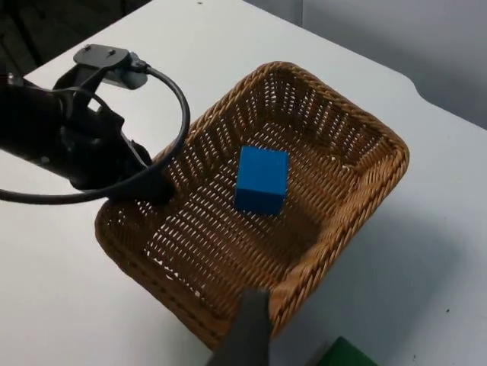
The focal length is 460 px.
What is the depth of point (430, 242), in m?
0.537
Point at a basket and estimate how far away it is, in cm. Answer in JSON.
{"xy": [196, 252], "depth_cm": 49.4}
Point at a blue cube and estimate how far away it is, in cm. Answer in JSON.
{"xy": [262, 168], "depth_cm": 48.9}
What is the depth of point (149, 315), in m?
0.507
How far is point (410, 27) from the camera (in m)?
0.709
